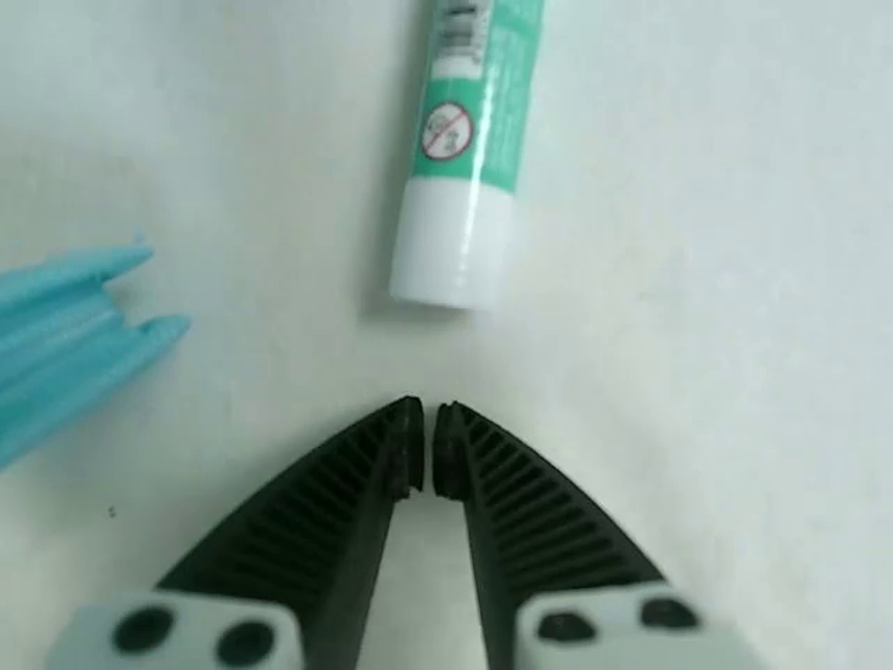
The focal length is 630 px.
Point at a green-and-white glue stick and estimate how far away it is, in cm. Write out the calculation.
Location: (468, 154)
Edges: (415, 140), (522, 159)
Span in the image = sqrt((522 - 415)^2 + (159 - 140)^2) = 109 px
Actual span: about 2.3 cm
Distance = focal length * actual span / span in the image = 630 * 2.3 / 109 = 13.3 cm
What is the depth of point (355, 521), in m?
0.097
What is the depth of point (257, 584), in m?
0.084
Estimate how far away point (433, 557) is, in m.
0.136
